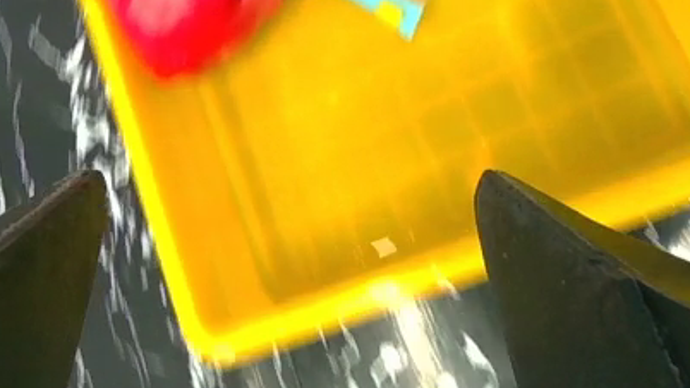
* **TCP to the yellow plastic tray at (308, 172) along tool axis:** 5 inches.
